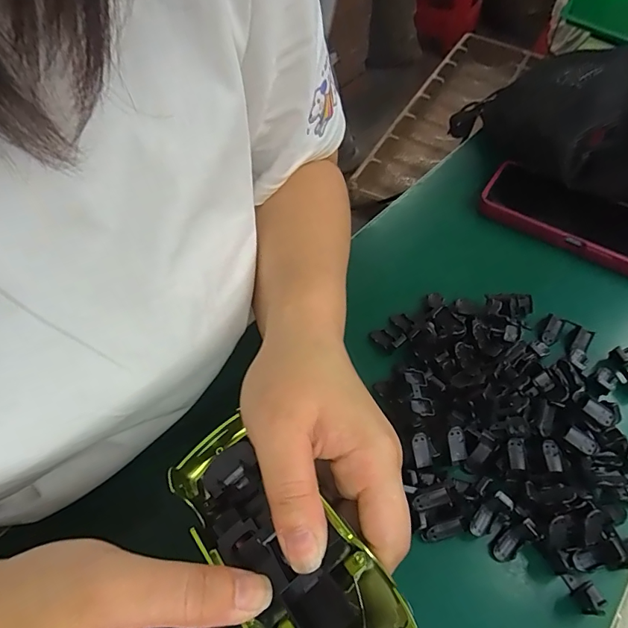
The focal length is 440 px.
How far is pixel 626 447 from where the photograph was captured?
0.867 feet

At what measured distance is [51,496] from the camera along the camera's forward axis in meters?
0.249

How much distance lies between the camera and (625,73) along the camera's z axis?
416 mm

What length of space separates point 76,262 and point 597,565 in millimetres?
315

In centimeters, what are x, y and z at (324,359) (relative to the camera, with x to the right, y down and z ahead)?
(0.5, 2.3, 20.0)

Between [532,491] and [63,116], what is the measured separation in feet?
0.959

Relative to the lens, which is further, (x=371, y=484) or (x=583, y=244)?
(x=583, y=244)

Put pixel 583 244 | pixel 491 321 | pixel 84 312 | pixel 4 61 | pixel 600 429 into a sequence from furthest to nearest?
1. pixel 583 244
2. pixel 491 321
3. pixel 600 429
4. pixel 84 312
5. pixel 4 61

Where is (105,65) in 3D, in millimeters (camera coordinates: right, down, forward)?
(-71, -83, 174)

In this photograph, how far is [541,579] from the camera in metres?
0.231

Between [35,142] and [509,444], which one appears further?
[509,444]

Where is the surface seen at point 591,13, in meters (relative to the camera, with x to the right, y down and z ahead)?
(0.375, -0.390, 0.649)

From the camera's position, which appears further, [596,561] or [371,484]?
[596,561]

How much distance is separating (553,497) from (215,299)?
229 mm

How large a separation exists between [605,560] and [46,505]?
32.5cm

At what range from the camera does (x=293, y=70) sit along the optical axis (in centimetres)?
26.5

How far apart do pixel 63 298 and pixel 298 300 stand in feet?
0.342

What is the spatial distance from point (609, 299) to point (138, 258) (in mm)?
376

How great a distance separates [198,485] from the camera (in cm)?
21.7

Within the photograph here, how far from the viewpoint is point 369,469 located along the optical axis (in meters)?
0.168

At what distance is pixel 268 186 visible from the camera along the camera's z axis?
0.307 meters

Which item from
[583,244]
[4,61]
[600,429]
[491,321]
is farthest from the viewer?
[583,244]

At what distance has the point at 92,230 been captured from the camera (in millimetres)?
204
